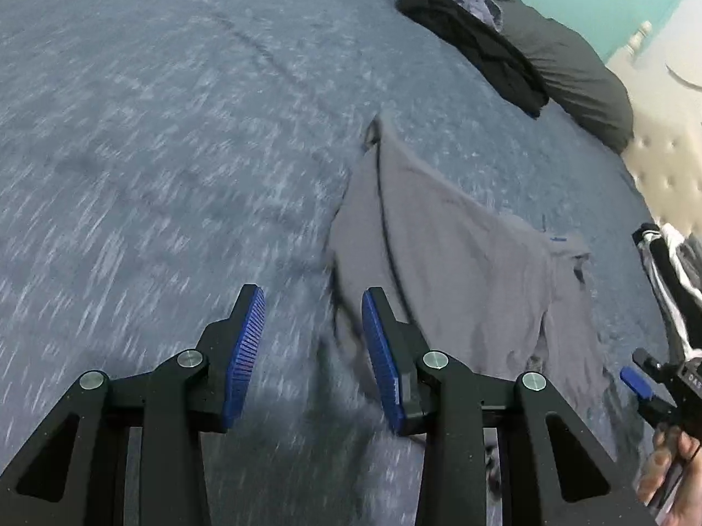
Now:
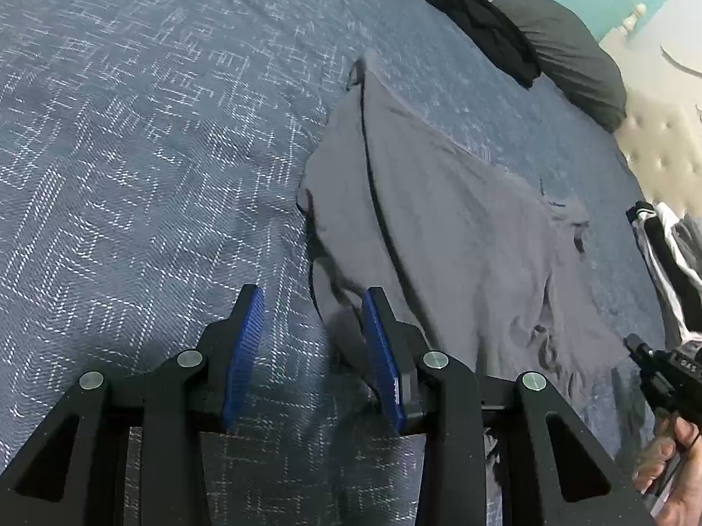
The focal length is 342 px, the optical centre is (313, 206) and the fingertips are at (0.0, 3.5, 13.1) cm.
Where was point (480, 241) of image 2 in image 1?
[483, 287]
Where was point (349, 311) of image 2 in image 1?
[363, 348]
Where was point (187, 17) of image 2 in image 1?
[218, 80]
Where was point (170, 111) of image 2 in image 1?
[211, 181]
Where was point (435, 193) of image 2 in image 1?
[444, 245]
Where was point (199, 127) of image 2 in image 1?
[237, 197]
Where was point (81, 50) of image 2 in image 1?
[125, 119]
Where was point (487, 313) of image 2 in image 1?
[486, 351]
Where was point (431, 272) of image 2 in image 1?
[436, 316]
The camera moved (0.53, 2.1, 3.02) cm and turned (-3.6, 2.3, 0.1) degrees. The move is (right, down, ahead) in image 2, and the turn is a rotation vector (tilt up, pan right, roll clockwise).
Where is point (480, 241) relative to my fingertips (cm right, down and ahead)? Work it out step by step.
In image 1: (483, 287)
Lens distortion: too large to triangulate
Depth: about 21.2 cm
Right of the camera: about 11.4 cm
Down from the camera: about 2.4 cm
From the fingertips = (right, down, depth) - fingertips = (11.4, 2.4, 21.2) - (0.0, 3.5, 13.1) = (11.4, -1.1, 8.1) cm
Would closing now pinch that exact spot? no
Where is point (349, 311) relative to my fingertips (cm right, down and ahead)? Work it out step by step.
In image 1: (363, 348)
Lens distortion: too large to triangulate
Depth: about 14.6 cm
Right of the camera: about 1.6 cm
Down from the camera: about 4.7 cm
From the fingertips = (right, down, depth) - fingertips = (1.6, 4.7, 14.6) - (0.0, 3.5, 13.1) = (1.6, 1.2, 1.5) cm
Would closing now pinch that exact spot? maybe
